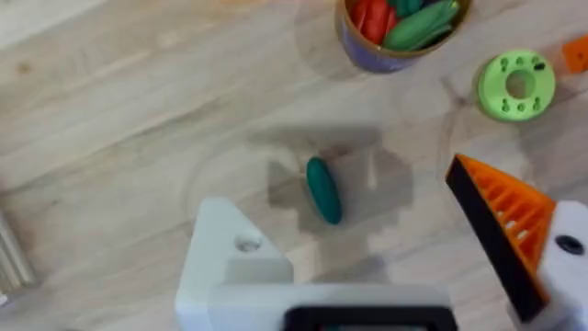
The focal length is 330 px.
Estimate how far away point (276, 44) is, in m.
0.49
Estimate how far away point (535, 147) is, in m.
0.45
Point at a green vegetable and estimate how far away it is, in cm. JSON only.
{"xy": [323, 189], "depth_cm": 44.2}
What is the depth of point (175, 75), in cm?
49.0
